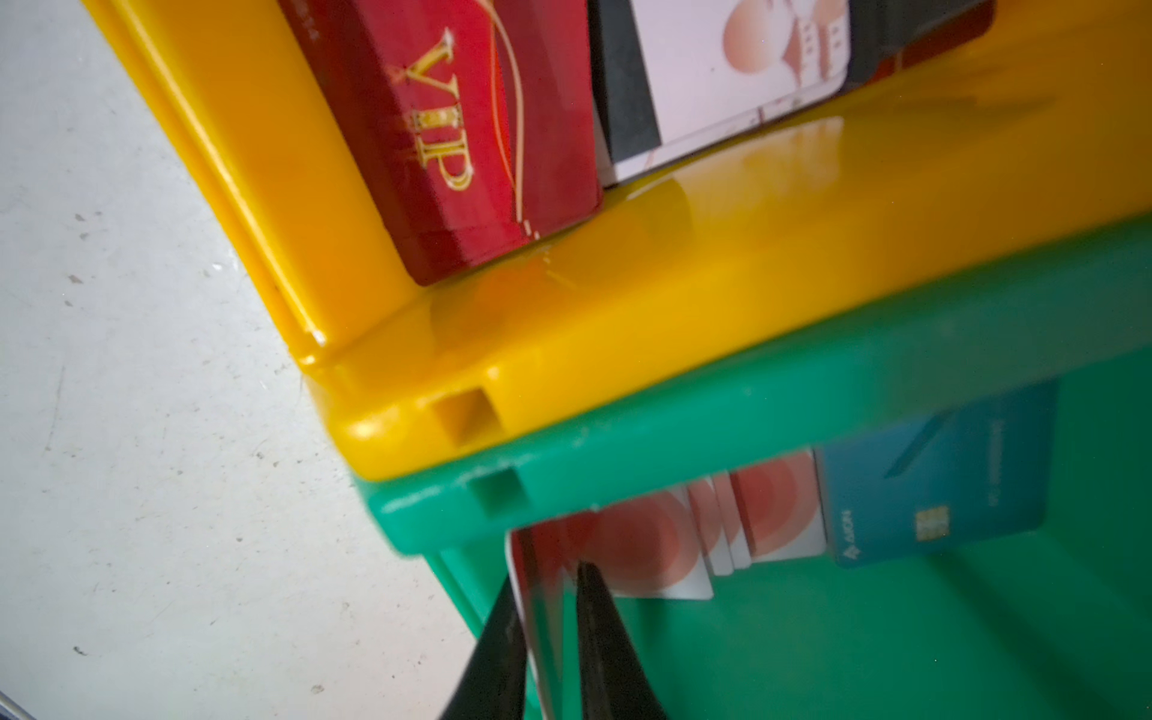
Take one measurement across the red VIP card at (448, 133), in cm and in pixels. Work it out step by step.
Actual span ≈ 5.8 cm
Edges: (348, 142), (593, 122)
Apparent span = √((593 − 348)² + (142 − 122)²) = 246 px
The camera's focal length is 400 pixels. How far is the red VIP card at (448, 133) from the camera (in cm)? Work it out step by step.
Depth = focal length × actual span / apparent span = 400 × 5.8 / 246 = 9.4 cm
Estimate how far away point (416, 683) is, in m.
0.196
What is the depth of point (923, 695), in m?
0.098
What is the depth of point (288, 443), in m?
0.148
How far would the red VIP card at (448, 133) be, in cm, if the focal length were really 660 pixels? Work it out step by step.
Depth = focal length × actual span / apparent span = 660 × 5.8 / 246 = 15.6 cm
